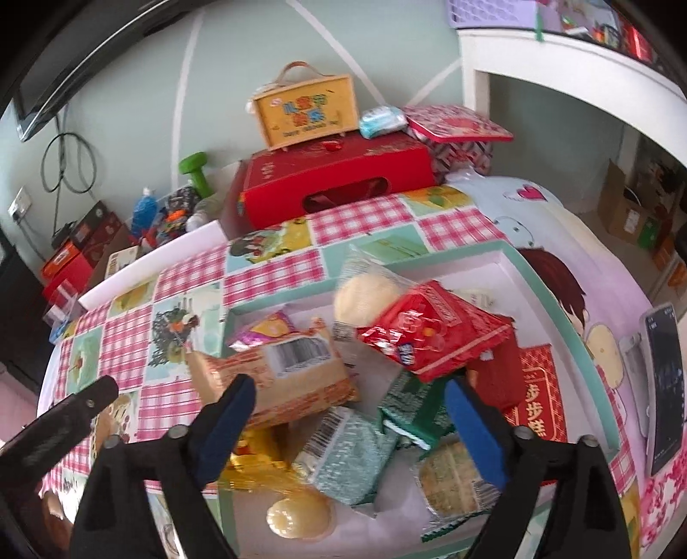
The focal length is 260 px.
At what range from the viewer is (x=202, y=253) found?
33.9 centimetres

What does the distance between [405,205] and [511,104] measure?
65.1cm

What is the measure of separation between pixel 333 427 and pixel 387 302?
9.1 cm

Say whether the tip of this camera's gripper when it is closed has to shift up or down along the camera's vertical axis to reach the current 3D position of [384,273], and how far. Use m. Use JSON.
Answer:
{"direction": "up", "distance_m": 0.060}

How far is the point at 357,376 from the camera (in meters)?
0.20

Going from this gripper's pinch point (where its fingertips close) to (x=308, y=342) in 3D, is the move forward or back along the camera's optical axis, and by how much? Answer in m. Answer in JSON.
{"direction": "forward", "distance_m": 0.024}

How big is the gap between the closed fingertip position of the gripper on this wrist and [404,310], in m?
0.05

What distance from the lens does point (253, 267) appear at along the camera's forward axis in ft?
0.98

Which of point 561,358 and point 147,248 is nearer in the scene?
point 561,358

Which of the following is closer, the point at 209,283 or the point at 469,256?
the point at 469,256

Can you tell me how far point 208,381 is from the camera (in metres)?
0.12

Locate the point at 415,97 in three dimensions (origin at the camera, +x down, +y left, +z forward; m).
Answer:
(-0.513, -0.169, 0.497)

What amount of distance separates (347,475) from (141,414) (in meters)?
0.24

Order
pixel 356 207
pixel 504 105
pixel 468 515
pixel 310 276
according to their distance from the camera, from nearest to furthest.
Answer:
pixel 468 515, pixel 310 276, pixel 356 207, pixel 504 105

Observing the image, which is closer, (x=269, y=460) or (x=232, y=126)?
(x=269, y=460)

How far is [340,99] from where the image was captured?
406 mm

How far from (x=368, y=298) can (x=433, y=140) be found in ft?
1.16

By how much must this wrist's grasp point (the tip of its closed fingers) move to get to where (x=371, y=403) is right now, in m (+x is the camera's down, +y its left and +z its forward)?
(0.036, -0.016, 0.053)

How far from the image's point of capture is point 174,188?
0.53 metres

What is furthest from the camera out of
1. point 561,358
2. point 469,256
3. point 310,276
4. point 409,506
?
point 310,276

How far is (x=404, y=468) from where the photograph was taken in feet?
0.49

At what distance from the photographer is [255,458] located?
133 millimetres

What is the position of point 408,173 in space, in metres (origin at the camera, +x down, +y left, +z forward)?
(-0.220, -0.103, 0.401)

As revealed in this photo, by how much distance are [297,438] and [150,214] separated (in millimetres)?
638

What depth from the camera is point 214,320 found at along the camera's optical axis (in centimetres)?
26.7

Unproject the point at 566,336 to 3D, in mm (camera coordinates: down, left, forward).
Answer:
(27, -177, 160)

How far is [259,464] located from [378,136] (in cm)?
53.8
